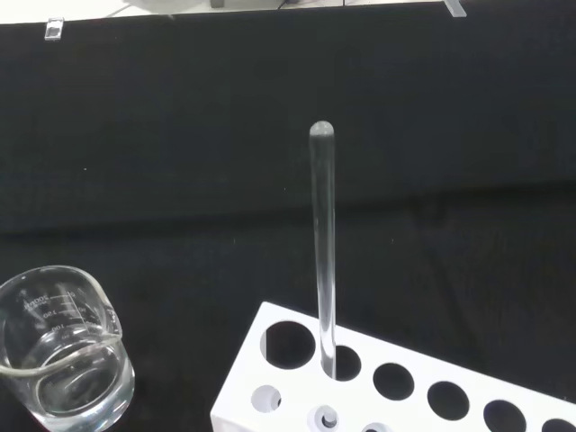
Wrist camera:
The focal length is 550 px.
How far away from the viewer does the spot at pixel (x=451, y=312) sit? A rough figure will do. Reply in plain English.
The spot at pixel (x=451, y=312) appears at a camera distance of 42 centimetres.
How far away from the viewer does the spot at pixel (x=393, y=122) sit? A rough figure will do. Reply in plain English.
The spot at pixel (x=393, y=122) appears at a camera distance of 56 centimetres.
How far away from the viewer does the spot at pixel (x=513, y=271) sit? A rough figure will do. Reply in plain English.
The spot at pixel (x=513, y=271) appears at a camera distance of 44 centimetres.
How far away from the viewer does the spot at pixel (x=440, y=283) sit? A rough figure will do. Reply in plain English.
The spot at pixel (x=440, y=283) appears at a camera distance of 43 centimetres.
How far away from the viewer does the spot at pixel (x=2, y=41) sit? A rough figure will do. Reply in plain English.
The spot at pixel (x=2, y=41) appears at a camera distance of 64 centimetres.
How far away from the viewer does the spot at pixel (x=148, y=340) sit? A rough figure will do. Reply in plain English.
The spot at pixel (x=148, y=340) appears at a camera distance of 39 centimetres.
